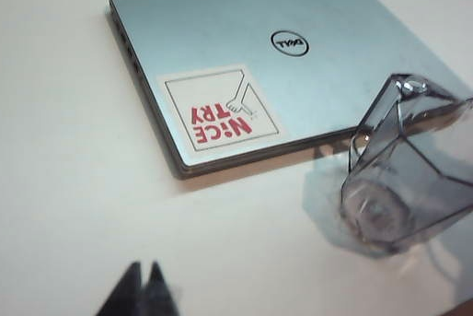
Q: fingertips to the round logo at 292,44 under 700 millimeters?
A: Yes.
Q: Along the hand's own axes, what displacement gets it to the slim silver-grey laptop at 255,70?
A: 72 millimeters right, 78 millimeters down, 300 millimeters forward.
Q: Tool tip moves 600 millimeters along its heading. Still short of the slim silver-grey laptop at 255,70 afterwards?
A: No.
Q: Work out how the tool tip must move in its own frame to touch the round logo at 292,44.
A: 115 millimeters right, 70 millimeters down, 346 millimeters forward.
